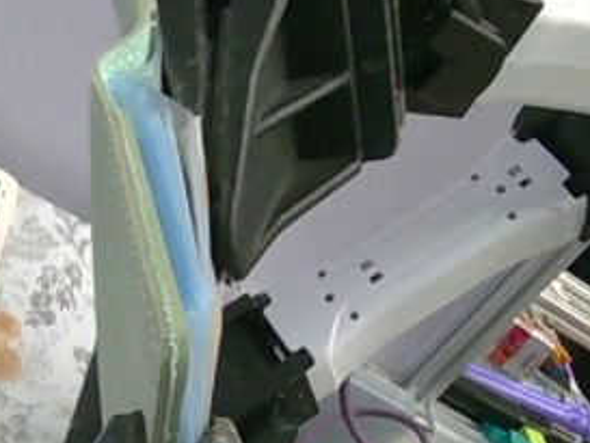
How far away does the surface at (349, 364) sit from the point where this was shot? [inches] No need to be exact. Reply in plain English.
Along the camera's viewing axis, the surface at (349, 364) is 22 inches out.
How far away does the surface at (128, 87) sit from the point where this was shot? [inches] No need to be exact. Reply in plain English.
Along the camera's viewing axis, the surface at (128, 87) is 6 inches out.
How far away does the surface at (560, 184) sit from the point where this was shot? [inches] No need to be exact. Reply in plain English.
Along the camera's viewing axis, the surface at (560, 184) is 22 inches out.
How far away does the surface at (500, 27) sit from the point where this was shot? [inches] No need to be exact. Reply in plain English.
Along the camera's viewing axis, the surface at (500, 27) is 15 inches out.
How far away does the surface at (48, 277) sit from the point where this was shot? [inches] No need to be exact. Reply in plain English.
Along the camera's viewing axis, the surface at (48, 277) is 29 inches out.
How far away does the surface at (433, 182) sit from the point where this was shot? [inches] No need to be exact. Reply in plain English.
Along the camera's viewing axis, the surface at (433, 182) is 34 inches out.
